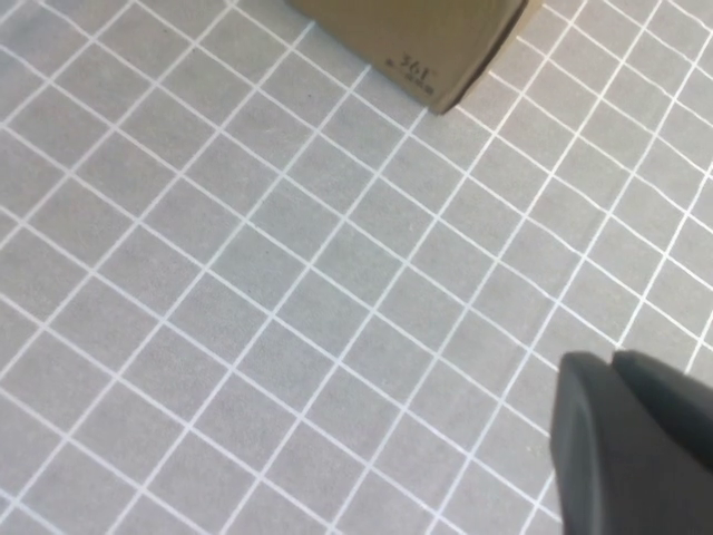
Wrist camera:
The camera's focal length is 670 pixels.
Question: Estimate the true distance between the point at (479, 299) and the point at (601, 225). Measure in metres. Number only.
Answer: 0.107

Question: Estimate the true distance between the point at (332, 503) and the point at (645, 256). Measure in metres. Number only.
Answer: 0.267

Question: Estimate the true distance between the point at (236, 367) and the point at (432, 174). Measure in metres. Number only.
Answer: 0.179

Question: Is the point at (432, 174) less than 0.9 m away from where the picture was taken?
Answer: Yes

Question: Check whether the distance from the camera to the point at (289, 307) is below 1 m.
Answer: Yes

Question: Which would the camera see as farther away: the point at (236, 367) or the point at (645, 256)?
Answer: point at (645, 256)

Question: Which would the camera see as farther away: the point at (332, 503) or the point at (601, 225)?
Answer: point at (601, 225)

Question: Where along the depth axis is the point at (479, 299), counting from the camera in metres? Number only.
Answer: 0.425

